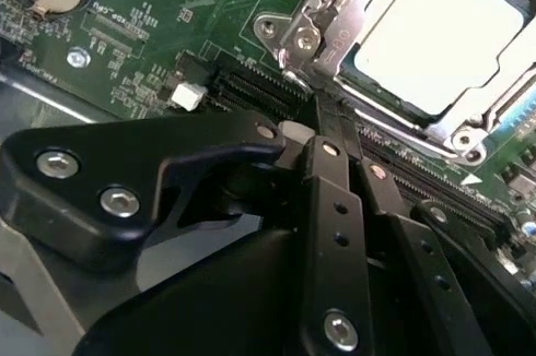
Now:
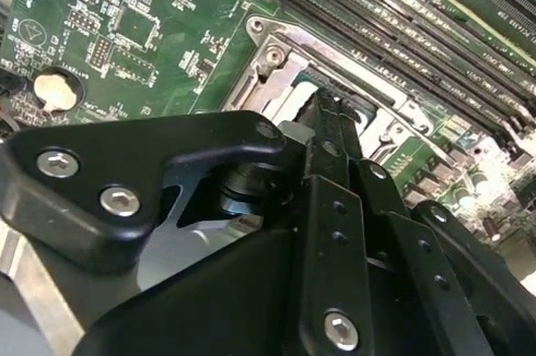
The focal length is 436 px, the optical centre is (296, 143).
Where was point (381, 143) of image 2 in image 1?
[532, 63]
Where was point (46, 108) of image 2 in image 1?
[37, 8]
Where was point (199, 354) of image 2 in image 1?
on the gripper
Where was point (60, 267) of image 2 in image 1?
on the gripper
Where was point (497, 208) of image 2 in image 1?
out of view
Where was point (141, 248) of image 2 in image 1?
on the gripper
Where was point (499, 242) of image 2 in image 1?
out of view
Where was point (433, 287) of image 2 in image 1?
on the gripper
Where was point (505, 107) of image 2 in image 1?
out of view
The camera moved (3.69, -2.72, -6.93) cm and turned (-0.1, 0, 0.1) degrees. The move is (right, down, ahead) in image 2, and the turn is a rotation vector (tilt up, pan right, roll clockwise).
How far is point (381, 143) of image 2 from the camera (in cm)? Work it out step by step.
Match in image 1: (532, 63)
Lens distortion: small
Corrected for the turn = (532, 63) rotated by (0.1, 0, -0.1) degrees = (532, 62)
Disparity in x = 532 - 381 = 151 px
Pixels from centre = 532 - 296 = 236 px
Depth = (focal length · move right - pixels from centre · move ahead) / disparity = (436 · 3.69 - 236 · (-6.93)) / 151 = (1608.84 - (-1635.48)) / 151 = 3244.32 / 151 = 21.5 cm
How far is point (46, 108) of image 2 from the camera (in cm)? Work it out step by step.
Match in image 1: (37, 8)
Lens distortion: small
Corrected for the turn = (37, 8) rotated by (0.1, 0, -0.1) degrees = (37, 8)
Disparity in y = 8 - 108 = -100 px
Pixels from centre = 8 - 143 = -135 px
Depth = (focal length · move down - pixels from centre · move ahead) / disparity = (436 · (-2.72) - (-135) · (-6.93)) / (-100) = (-1185.92 - 935.55) / (-100) = -2121.47 / (-100) = 21.2 cm
